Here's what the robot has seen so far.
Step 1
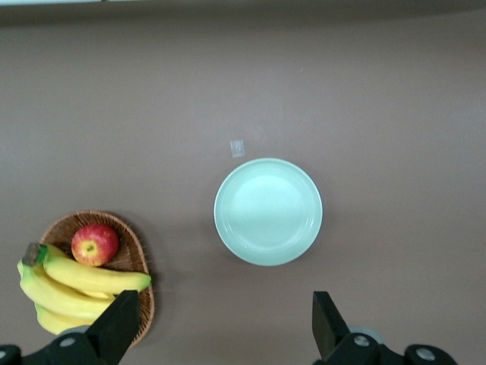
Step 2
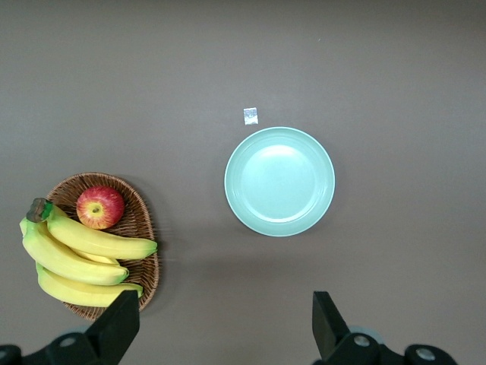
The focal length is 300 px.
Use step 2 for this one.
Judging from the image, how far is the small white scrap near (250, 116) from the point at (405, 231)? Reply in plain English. About 36.4 centimetres, straight-line.
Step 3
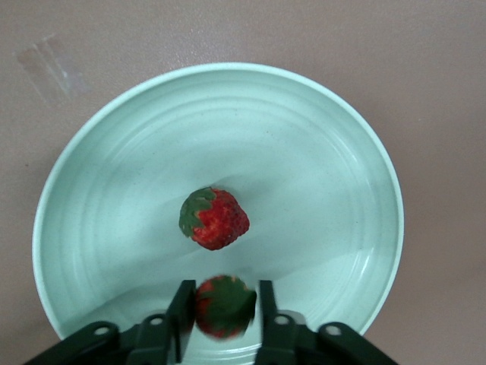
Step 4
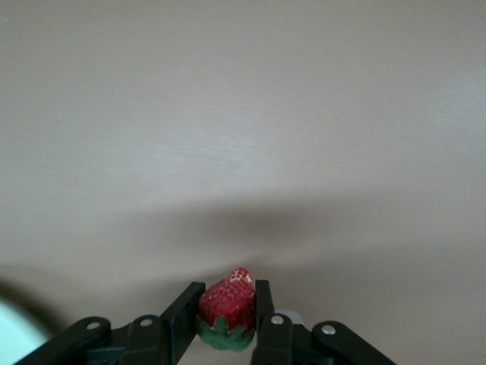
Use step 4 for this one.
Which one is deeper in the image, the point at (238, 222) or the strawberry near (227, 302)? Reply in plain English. Looks like the point at (238, 222).
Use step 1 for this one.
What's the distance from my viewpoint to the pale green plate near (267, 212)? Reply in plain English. The depth is 55.4 centimetres.
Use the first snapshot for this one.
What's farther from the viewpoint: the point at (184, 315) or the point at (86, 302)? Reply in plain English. The point at (184, 315) is the more distant one.
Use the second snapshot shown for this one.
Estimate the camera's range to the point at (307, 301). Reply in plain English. Close to 56.7 centimetres.
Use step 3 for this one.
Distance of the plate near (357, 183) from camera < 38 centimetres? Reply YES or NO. YES
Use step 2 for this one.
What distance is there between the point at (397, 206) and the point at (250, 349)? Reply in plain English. approx 39.6 centimetres
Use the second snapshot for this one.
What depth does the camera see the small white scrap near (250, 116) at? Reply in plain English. I'd estimate 54.2 centimetres.
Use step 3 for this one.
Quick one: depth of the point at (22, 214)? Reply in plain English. 15.7 centimetres from the camera.
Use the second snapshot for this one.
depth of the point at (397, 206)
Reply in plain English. It's roughly 55.2 centimetres from the lens.
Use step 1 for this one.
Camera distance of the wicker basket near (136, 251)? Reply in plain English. Close to 54.8 centimetres.
